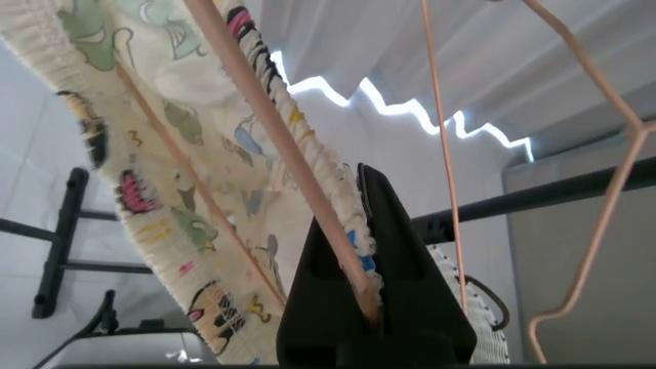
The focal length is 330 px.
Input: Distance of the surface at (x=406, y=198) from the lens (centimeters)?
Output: 126.4 cm.
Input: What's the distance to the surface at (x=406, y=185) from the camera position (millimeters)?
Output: 1268 mm.
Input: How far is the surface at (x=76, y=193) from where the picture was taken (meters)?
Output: 0.919 m.
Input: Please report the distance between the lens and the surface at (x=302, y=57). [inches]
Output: 39.7 in.
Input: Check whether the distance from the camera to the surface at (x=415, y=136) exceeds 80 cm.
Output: Yes.
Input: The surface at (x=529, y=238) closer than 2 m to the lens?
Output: Yes.
